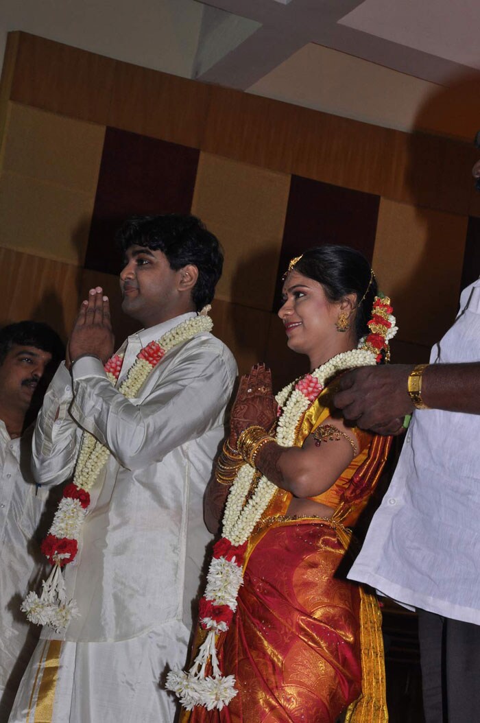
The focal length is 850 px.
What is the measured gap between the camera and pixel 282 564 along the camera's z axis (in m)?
2.25

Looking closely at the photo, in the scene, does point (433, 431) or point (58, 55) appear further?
point (58, 55)

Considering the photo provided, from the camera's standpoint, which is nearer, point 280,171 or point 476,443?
point 476,443

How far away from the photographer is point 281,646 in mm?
2156

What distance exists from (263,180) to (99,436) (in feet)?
12.2

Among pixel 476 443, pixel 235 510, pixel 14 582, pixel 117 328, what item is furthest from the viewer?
pixel 117 328

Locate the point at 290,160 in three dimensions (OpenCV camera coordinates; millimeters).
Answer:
(356, -1420, 5996)

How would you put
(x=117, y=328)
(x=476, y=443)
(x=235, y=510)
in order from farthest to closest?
1. (x=117, y=328)
2. (x=235, y=510)
3. (x=476, y=443)

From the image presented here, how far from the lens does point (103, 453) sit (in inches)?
107

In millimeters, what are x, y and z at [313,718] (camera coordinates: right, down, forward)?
(183, 884, 2104)

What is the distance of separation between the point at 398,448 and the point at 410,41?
382 centimetres

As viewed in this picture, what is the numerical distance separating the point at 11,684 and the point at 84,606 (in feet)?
3.70

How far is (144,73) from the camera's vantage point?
567 cm

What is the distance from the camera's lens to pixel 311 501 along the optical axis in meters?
2.34

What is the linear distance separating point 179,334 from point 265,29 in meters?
2.98

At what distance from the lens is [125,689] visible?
7.93 feet

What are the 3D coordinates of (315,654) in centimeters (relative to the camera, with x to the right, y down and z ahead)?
(19, 74, 215)

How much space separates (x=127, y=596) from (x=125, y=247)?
1.34m

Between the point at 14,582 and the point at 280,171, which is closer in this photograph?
the point at 14,582

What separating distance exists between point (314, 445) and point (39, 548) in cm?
168

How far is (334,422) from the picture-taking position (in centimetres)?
228

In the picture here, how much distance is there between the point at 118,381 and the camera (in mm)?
2986

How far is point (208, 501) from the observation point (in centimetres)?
255
